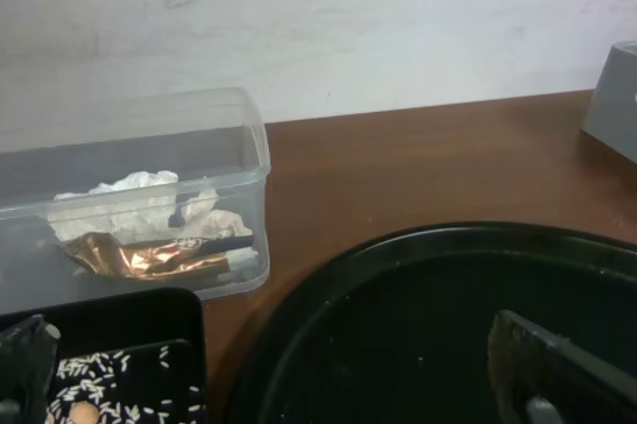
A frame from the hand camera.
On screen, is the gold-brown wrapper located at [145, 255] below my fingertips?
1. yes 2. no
2
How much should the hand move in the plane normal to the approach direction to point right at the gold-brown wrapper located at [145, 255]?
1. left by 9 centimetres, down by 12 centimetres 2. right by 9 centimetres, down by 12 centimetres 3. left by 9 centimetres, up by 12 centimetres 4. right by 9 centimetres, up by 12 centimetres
1
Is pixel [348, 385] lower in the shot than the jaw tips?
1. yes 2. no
1
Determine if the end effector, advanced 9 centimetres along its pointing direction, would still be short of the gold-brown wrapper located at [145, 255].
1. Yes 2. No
1
